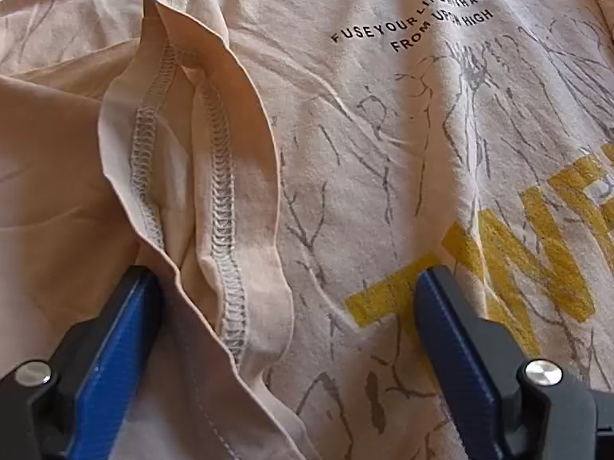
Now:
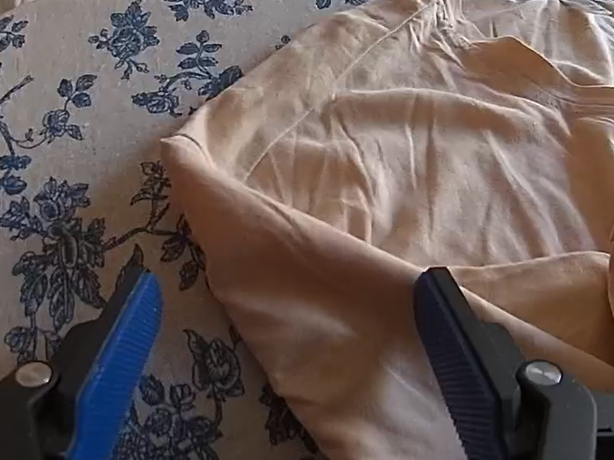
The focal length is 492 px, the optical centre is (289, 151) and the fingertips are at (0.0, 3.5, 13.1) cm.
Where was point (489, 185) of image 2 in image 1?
[82, 21]
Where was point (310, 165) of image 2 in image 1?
out of view
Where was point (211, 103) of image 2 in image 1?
out of view
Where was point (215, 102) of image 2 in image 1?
out of view
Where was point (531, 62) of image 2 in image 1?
out of view
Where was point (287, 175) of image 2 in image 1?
out of view
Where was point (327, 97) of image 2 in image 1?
out of view
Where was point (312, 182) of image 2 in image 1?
out of view
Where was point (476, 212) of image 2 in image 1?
[64, 40]
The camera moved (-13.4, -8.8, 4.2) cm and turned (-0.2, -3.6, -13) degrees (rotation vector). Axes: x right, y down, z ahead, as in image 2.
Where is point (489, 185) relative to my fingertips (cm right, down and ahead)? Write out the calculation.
Match in image 1: (82, 21)
Lens distortion: too large to triangulate
Estimated depth ≈ 16.0 cm
Right of the camera ≈ 6.9 cm
Down from the camera ≈ 1.2 cm
Offset = (right, down, depth) − fingertips = (6.9, 1.2, 16.0) − (0.0, 3.5, 13.1) = (6.9, -2.3, 2.9) cm
Between the fingers? no
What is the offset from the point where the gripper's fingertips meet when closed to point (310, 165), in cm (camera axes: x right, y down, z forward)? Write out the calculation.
Match in image 1: out of view, so can't triangulate
Estimated depth ≈ 15.8 cm
Right of the camera = (x − centre x) × depth / focal length = (310 − 289) × 15.8 / 492 = 0.7 cm
Down from the camera = (y − centre y) × depth / focal length = (165 − 151) × 15.8 / 492 = 0.4 cm
Offset = (right, down, depth) − fingertips = (0.7, 0.4, 15.8) − (0.0, 3.5, 13.1) = (0.7, -3.1, 2.7) cm
Between the fingers? no
